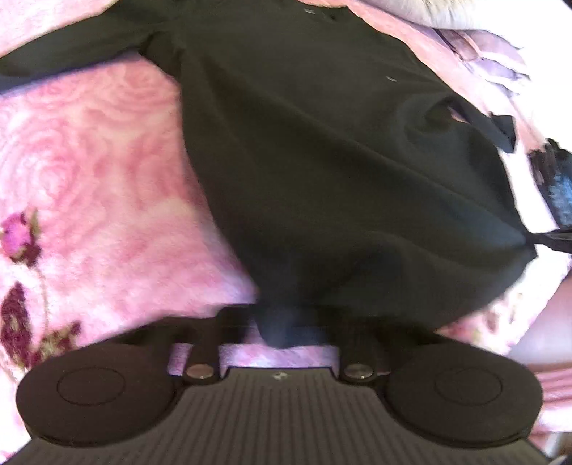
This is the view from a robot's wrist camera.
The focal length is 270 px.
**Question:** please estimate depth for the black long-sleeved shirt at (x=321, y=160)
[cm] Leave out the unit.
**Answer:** 21.2

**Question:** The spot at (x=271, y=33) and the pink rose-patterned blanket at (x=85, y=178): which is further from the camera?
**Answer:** spot at (x=271, y=33)

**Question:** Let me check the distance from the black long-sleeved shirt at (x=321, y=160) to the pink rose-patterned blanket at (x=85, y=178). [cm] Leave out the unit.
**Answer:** 18.2

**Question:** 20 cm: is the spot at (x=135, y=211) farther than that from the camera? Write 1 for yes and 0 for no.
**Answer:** 0

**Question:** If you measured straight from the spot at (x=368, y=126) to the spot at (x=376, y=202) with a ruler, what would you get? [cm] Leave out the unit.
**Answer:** 10.8

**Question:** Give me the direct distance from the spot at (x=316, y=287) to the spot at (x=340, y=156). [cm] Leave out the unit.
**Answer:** 10.8

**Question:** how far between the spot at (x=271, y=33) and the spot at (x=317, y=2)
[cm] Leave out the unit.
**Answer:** 27.0

